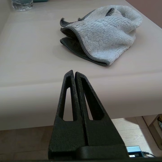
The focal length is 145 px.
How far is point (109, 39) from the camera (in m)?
0.247
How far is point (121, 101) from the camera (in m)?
0.212
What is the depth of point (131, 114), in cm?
23.5
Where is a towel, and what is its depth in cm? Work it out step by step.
Pixel: (105, 34)
Edge pixels: (66, 47), (138, 27)
Size in the image = √((138 - 66)² + (47 - 27)²) = 75 px
True size ≈ 13.4 cm
Distance from the camera = focal length × true size / size in the image = 145 × 13.4 / 75 = 25.9 cm
